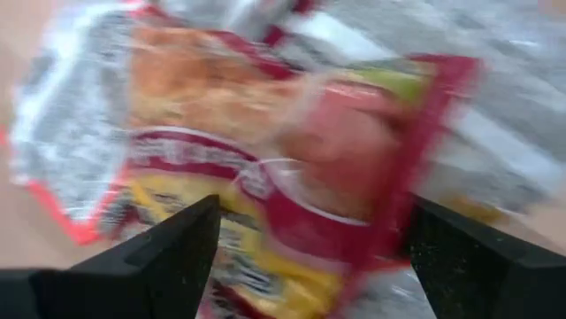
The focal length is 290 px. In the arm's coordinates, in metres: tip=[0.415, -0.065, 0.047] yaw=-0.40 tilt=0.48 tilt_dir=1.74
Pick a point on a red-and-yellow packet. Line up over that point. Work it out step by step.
Red-and-yellow packet: pixel (292, 168)
Going straight down, the gripper lands at: (308, 207)
Gap right in the picture ≈ -0.001 m
Gap up in the picture ≈ 0.015 m
Picture right, in the arm's axes = (cos(yaw), sin(yaw)) = (cos(-0.40), sin(-0.40)) = (0.921, -0.389)
Picture up, in the arm's axes = (-sin(yaw), cos(yaw)) = (0.389, 0.921)
Move = gap right × picture right + gap up × picture up = -0.001 × (0.921, -0.389) + 0.015 × (0.389, 0.921) = (0.005, 0.014) m
Goal = tip + move = (0.415, -0.065) + (0.005, 0.014) = (0.420, -0.051) m
Distance to move = √(0.005² + 0.014²) = 0.015 m
Already lined up (within 0.02 m)? 0.015 < 0.02, so yes
